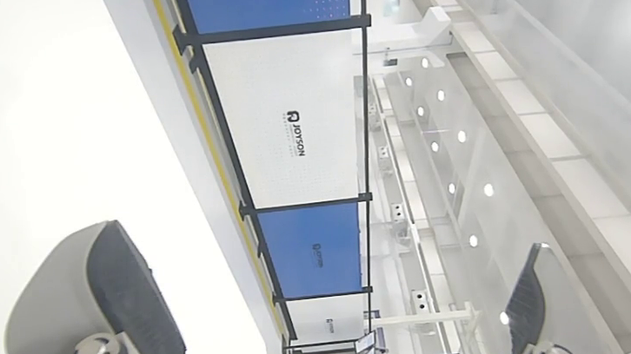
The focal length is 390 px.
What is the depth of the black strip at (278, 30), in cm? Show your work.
True size: about 106.5 cm
Endpoints: (184, 41), (371, 20)
Size in the image = sqrt((371 - 184)^2 + (41 - 20)^2) = 188 px
Depth = focal length * true size / size in the image = 390 * 106.5 / 188 = 220.9 cm
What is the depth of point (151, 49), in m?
1.884
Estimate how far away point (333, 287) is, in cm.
391.9
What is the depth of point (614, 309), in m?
3.938
